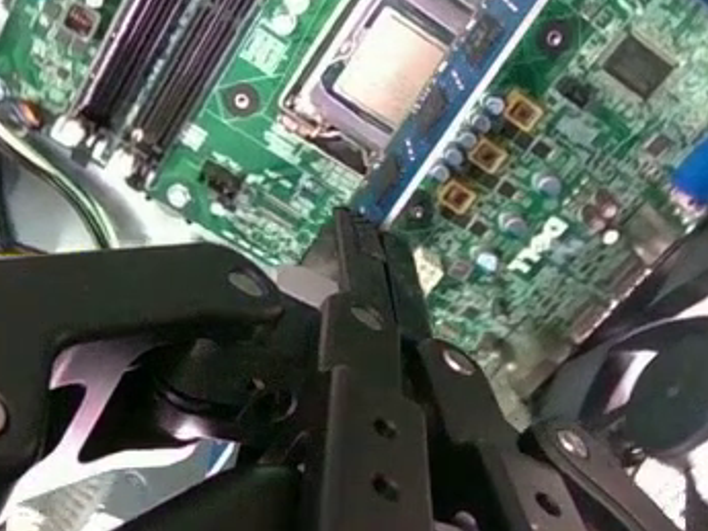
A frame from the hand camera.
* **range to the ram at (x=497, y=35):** 188 millimetres
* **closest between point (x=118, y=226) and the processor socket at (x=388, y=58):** The processor socket at (x=388, y=58)
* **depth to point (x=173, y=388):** 108 millimetres
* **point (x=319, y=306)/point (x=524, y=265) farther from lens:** Point (x=524, y=265)
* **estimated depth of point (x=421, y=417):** 101 millimetres
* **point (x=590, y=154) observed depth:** 296 millimetres
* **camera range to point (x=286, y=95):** 278 millimetres
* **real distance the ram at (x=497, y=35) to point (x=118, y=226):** 181 millimetres
